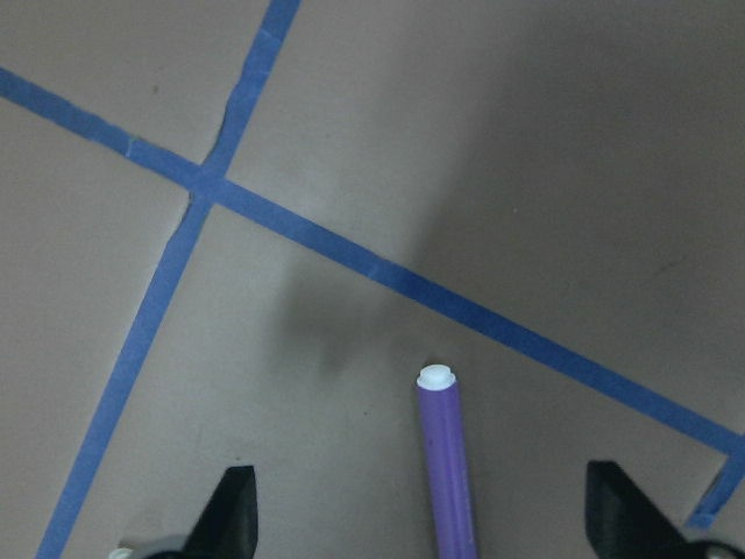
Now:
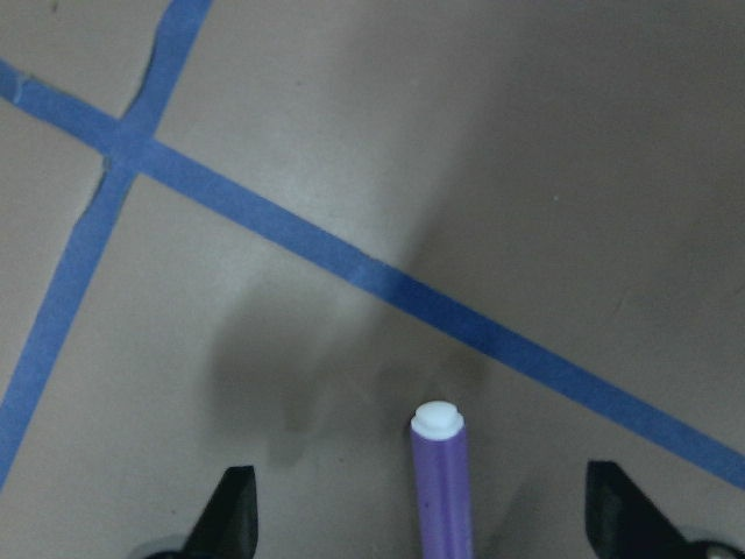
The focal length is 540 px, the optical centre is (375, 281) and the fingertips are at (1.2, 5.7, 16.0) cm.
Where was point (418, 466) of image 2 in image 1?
[424, 413]
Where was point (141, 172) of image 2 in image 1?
[216, 203]
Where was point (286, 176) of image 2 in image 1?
[320, 201]
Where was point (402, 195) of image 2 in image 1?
[404, 212]
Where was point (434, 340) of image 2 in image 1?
[432, 319]
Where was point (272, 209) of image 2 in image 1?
[310, 225]
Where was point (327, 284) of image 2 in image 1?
[351, 279]
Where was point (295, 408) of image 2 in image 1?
[328, 372]
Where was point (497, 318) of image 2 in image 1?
[478, 301]
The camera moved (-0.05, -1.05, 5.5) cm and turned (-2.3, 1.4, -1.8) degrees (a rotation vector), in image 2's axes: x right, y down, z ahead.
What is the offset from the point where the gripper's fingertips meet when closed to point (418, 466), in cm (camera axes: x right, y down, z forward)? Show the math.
Same point in image 1: (424, 413)
Lens distortion: small
With the camera's turn undone = (424, 413) rotated by (2.3, -1.4, 1.8) degrees = (407, 391)
Parallax in y = 391 - 466 = -75 px
Pixels from centre = 391 - 281 = 110 px
Depth = (focal length * move down - pixels from centre * move ahead) / parallax = (540 * (-1.05) - 110 * 5.5) / (-75) = (-567 - 605) / (-75) = -1172 / (-75) = 15.6 cm
Right of the camera = (x - centre x) * depth / focal length = (418 - 375) * 15.6 / 540 = 1.2 cm
Down from the camera = (y - centre y) * depth / focal length = (466 - 281) * 15.6 / 540 = 5.3 cm
Offset = (right, down, depth) - fingertips = (1.2, 5.3, 15.6) - (1.2, 5.7, 16.0) = (0.0, -0.4, -0.4) cm
Would closing now pinch that exact spot? yes
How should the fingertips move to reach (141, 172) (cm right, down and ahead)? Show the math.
Same point in image 1: (216, 203)
Lens distortion: small
With the camera's turn undone = (216, 203) rotated by (2.3, -1.4, 1.8) degrees = (203, 175)
Parallax in x = 203 - 141 = 62 px
Pixels from centre = 203 - 375 = -172 px
Depth = (focal length * move right - pixels from centre * move ahead) / parallax = (540 * (-0.05) - (-172) * 5.5) / 62 = (-27 - (-946)) / 62 = 919 / 62 = 14.8 cm
Right of the camera = (x - centre x) * depth / focal length = (141 - 375) * 14.8 / 540 = -6.4 cm
Down from the camera = (y - centre y) * depth / focal length = (172 - 281) * 14.8 / 540 = -3.0 cm
Offset = (right, down, depth) - fingertips = (-6.4, -3.0, 14.8) - (1.2, 5.7, 16.0) = (-7.6, -8.7, -1.2) cm
Would closing now pinch that exact spot? no
